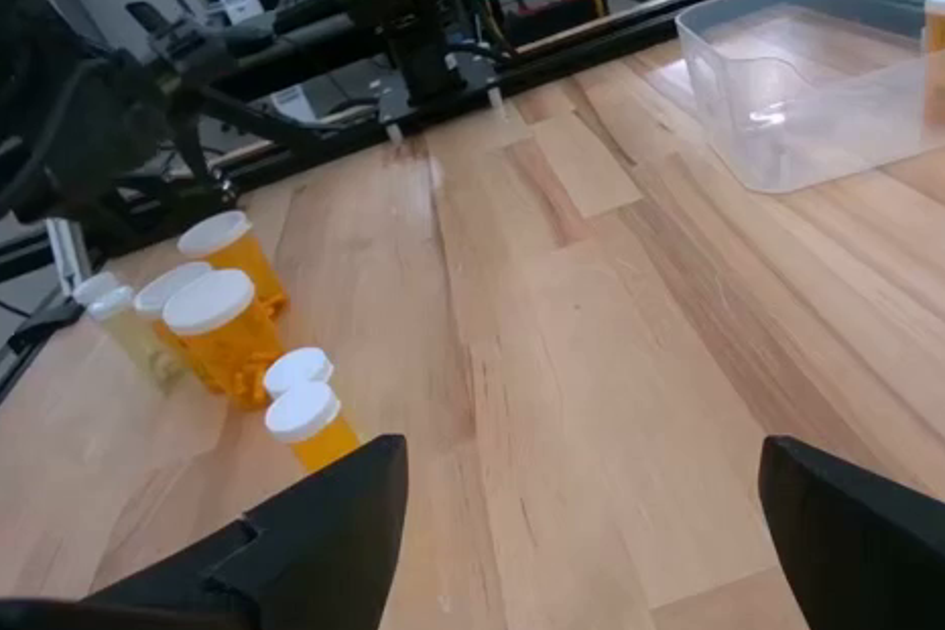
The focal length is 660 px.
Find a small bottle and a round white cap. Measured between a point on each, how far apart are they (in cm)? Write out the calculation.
Small bottle: at (305, 423), depth ≈ 23.7 cm
Round white cap: at (216, 295), depth ≈ 32.9 cm
Difference across the image ≈ 9.3 cm
Depth difference = 32.9 - 23.7 = 9.2 cm
Total distance = √(difference across the image² + depth difference²) = √(9.3² + 9.2²) = 13.1 cm
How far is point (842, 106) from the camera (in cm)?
35.2
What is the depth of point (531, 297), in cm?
37.0
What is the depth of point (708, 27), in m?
0.57
